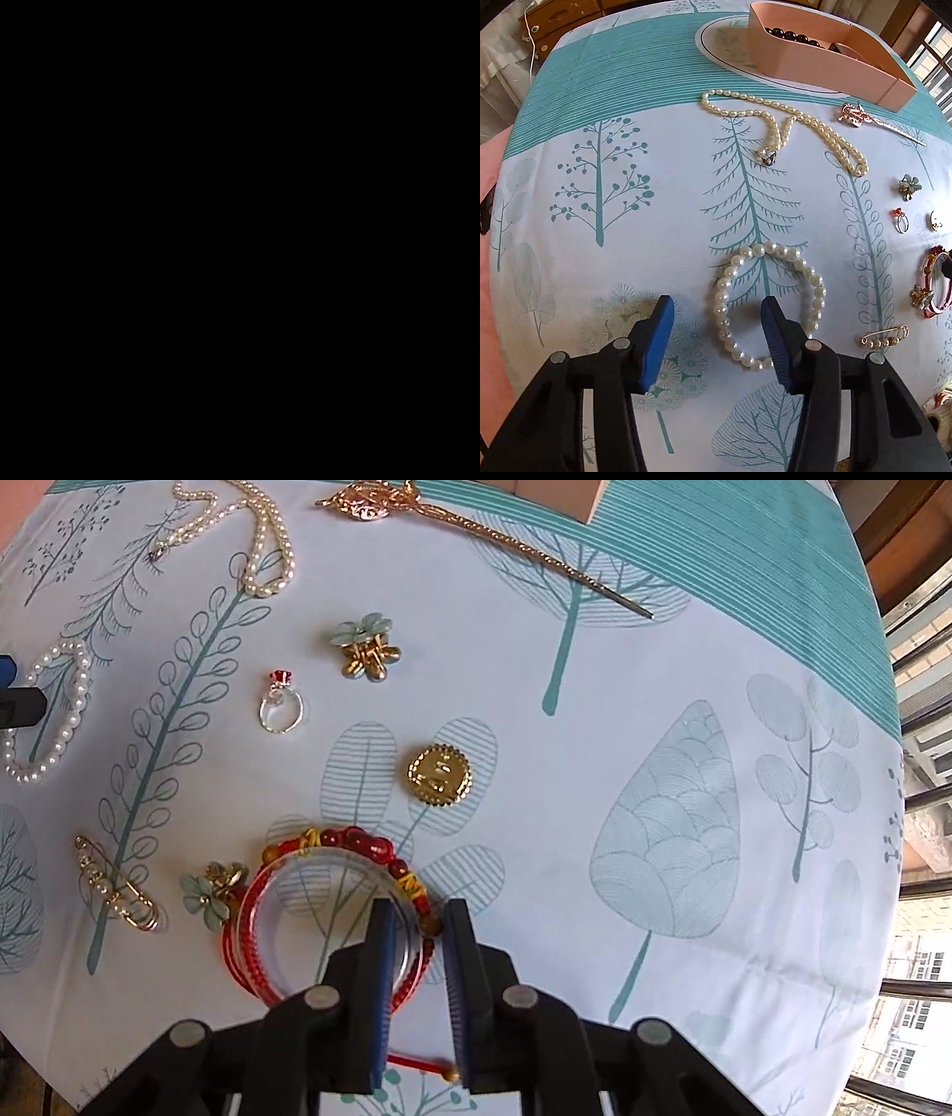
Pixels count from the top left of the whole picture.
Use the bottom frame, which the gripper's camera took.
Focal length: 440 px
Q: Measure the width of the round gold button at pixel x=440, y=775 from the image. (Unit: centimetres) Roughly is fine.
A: 2 centimetres.
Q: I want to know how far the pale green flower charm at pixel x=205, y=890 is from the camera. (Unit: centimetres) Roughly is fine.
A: 14 centimetres.
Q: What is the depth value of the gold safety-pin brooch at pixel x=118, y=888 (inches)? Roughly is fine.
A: 5 inches.
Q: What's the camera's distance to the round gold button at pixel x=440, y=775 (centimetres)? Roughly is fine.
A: 13 centimetres.
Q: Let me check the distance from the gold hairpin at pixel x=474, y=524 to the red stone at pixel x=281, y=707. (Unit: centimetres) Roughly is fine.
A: 11 centimetres.
